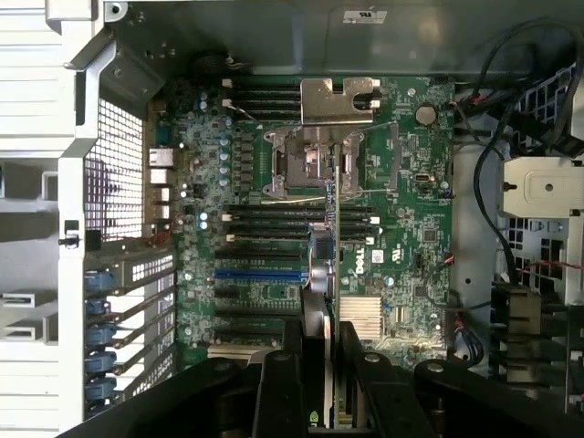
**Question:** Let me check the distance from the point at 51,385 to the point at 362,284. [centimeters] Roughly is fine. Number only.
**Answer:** 38

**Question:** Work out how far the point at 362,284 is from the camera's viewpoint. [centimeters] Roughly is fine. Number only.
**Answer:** 37

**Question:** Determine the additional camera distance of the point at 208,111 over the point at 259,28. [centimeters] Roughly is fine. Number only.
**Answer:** 9

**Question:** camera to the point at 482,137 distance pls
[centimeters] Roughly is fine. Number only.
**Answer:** 37

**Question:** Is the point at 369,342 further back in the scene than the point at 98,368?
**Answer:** yes

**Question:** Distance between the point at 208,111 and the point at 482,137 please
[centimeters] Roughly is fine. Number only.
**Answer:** 29

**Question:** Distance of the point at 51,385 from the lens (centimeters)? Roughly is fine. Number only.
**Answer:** 41

